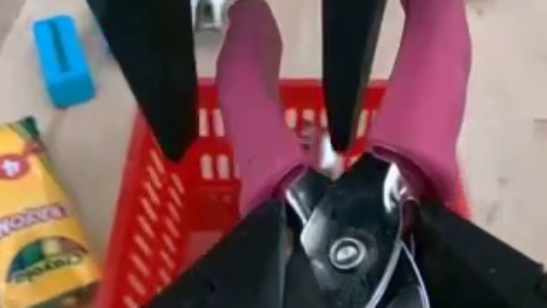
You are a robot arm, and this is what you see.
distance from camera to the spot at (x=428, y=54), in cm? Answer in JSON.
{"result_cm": 10.8}

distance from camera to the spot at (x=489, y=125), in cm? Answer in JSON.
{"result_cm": 27.5}

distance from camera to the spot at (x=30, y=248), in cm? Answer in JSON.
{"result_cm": 21.1}

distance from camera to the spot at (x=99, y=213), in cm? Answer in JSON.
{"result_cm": 24.5}

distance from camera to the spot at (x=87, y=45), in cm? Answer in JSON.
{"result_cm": 30.8}

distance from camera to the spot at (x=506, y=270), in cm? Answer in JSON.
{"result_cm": 7.4}

